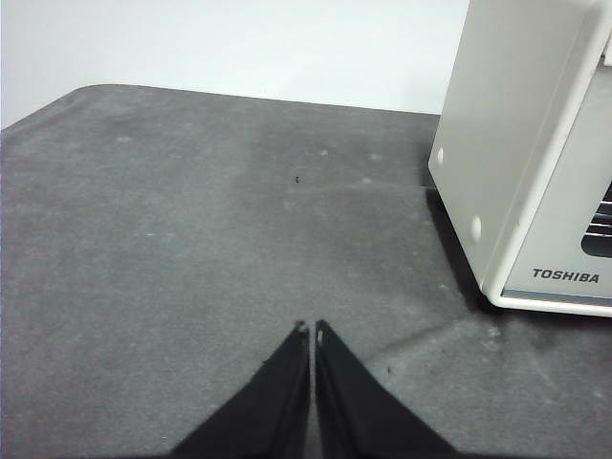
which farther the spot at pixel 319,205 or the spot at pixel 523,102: the spot at pixel 319,205
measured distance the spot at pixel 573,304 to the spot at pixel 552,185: 93 millimetres
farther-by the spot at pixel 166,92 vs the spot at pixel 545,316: 364 millimetres
